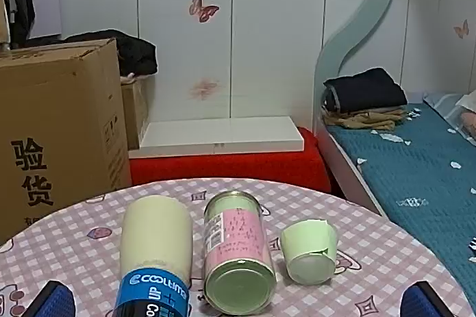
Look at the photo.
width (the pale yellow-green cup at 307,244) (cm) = 5.4
